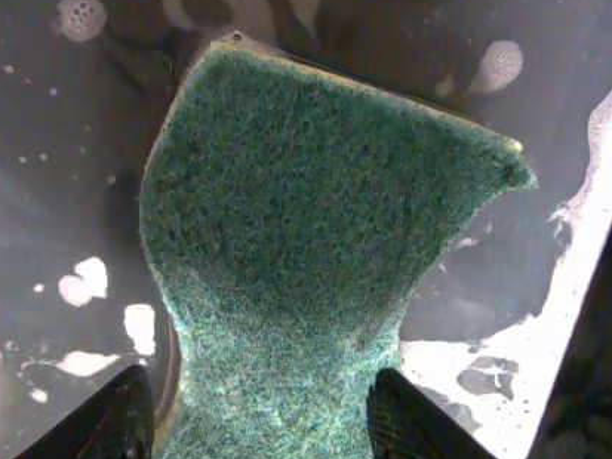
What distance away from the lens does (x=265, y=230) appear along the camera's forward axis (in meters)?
0.095

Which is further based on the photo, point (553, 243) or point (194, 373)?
point (553, 243)

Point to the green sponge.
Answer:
(301, 209)

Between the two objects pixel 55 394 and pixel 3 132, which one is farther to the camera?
pixel 55 394

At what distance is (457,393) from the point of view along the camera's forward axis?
5.44 inches

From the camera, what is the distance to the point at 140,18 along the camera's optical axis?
0.097 meters

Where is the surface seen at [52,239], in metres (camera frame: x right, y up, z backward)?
(-0.059, -0.002, -0.106)

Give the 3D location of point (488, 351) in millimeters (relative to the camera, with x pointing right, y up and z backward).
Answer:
(49, -33, -136)

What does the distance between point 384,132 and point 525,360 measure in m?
0.083

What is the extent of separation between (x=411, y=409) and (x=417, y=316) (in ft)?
0.181

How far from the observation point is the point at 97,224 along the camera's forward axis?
10.7 centimetres

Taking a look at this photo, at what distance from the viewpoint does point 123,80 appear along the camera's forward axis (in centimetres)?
10.0

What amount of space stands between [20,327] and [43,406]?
2.3 cm

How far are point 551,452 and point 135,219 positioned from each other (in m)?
0.128

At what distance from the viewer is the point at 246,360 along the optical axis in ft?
0.336

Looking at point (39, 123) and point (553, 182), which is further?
point (553, 182)

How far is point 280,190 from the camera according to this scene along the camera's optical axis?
9.3 centimetres

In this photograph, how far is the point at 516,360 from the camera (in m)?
0.138
